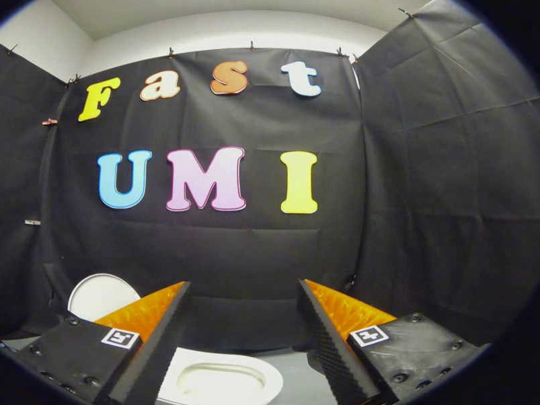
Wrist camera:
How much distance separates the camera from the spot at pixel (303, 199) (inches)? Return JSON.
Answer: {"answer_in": 37.3}
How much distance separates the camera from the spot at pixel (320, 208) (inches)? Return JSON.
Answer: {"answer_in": 37.4}
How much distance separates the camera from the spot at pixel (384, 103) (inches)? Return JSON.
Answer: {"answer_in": 32.1}
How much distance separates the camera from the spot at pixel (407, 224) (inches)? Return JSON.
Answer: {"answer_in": 29.0}
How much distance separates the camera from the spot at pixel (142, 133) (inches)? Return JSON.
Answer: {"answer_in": 36.0}
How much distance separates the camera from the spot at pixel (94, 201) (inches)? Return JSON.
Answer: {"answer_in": 34.6}
